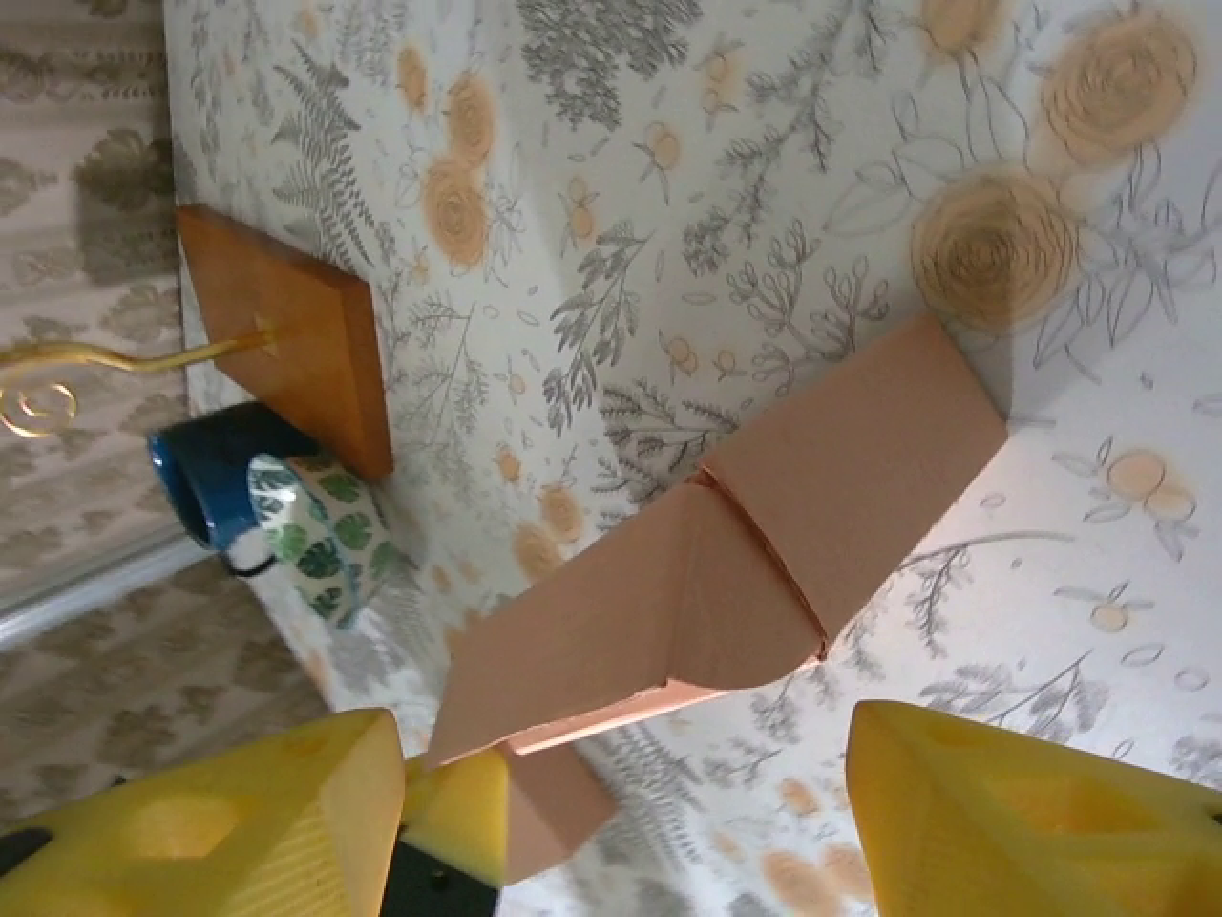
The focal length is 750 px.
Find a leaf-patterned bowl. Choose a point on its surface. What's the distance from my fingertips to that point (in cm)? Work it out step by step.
Where the fingertips would meet: at (626, 742), depth ≈ 9.3 cm
Leaf-patterned bowl: at (298, 524), depth ≈ 50.9 cm
Ahead = object depth - fingertip depth = 50.9 - 9.3 = 41.6 cm
Right of the fingertips ≈ -21.9 cm
Down from the fingertips ≈ 1.0 cm
Straight-line distance = sqrt(ahead^2 + right^2 + down^2) = sqrt(41.6^2 + (-21.9)^2 + 1.0^2) = 47.0 cm
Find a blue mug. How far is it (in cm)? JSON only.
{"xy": [201, 453], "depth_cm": 47.9}
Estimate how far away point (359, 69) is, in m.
0.33
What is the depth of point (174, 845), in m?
0.07
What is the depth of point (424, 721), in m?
0.60
